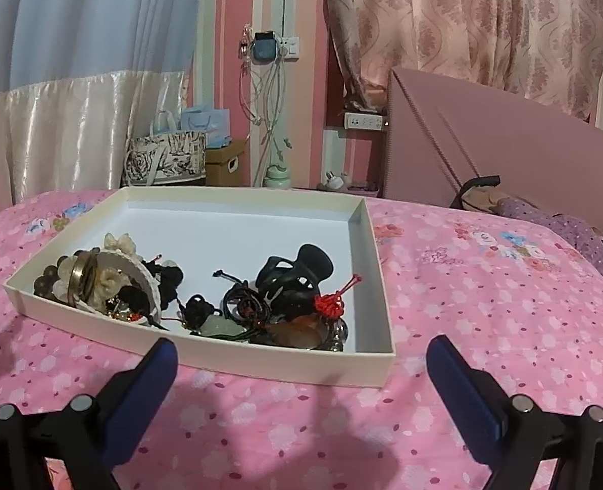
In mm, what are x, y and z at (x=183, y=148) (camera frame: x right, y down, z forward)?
(-335, -273, 808)

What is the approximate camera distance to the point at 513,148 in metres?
0.993

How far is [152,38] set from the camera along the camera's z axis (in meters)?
0.688

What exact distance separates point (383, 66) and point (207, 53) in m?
0.681

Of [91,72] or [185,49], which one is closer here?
[91,72]

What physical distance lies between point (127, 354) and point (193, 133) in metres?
0.769

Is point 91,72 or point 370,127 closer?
point 91,72

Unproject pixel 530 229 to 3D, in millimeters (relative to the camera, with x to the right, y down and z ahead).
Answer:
(363, -26, 397)

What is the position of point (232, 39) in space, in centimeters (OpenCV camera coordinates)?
(-26.4, -79.3, 98.9)

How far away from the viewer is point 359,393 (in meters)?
0.172

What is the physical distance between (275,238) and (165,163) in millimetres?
616

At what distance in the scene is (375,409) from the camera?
0.531ft

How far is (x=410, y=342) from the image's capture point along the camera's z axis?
21.0 cm

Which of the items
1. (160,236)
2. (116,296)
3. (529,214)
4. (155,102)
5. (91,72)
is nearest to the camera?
(116,296)

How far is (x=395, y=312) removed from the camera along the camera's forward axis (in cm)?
23.8

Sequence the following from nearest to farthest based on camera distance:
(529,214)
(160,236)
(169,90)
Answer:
(160,236), (529,214), (169,90)

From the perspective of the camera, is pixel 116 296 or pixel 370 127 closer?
pixel 116 296

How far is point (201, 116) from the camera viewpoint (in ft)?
3.495

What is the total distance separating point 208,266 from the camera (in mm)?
284

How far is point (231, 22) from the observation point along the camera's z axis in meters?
0.954

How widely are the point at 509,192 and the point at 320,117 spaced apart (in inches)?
32.22

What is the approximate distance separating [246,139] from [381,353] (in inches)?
45.52

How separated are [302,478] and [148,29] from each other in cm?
97.7
